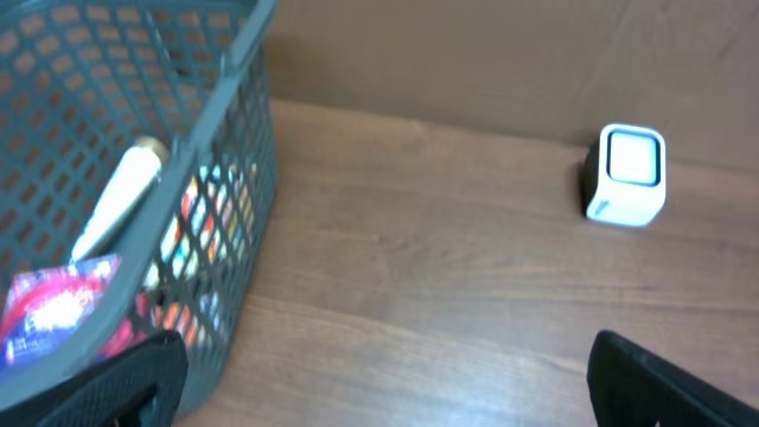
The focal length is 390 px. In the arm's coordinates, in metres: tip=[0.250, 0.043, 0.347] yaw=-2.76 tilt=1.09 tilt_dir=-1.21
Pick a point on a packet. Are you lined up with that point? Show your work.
Packet: at (53, 310)
Going straight down, the gripper lands: below the image
Gap right in the image ≈ -0.311 m
Gap up in the image ≈ 0.116 m
Image right, in the arm's axes = (cos(yaw), sin(yaw)) = (cos(-2.76), sin(-2.76)) = (-0.928, -0.372)
Image up, in the arm's axes = (-sin(yaw), cos(yaw)) = (0.372, -0.928)
Move = gap right × image right + gap up × image up = -0.311 × (-0.928, -0.372) + 0.116 × (0.372, -0.928) = (0.332, 0.008) m
Goal = tip + move = (0.250, 0.043) + (0.332, 0.008) = (0.582, 0.051) m
Length of the move = √(0.332² + 0.008²) = 0.332 m
Lined up (within 0.02 m)? 0.332 ≥ 0.02, so no
